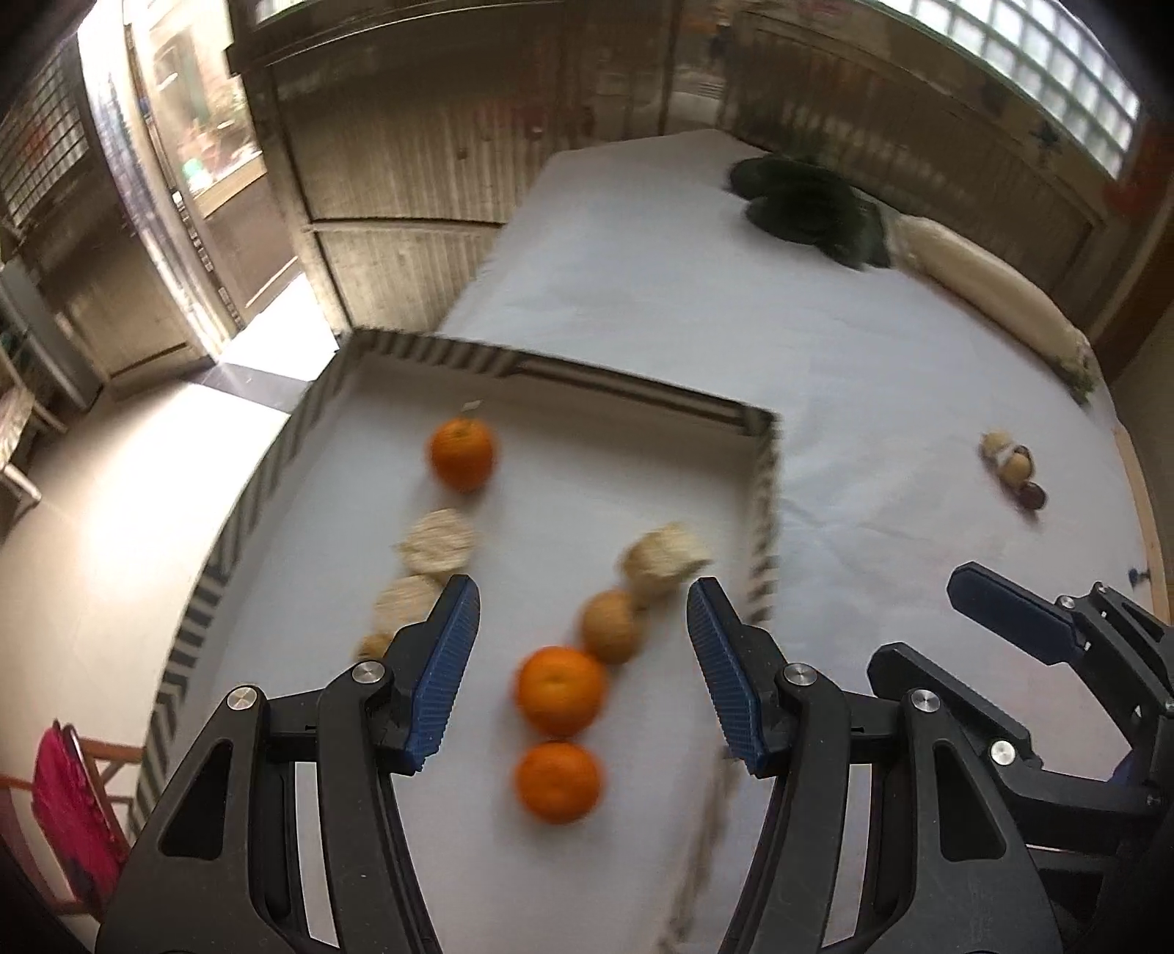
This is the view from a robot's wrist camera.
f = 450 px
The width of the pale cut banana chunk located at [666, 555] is 3.1 cm.
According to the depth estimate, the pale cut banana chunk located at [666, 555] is 16.2 cm from the camera.
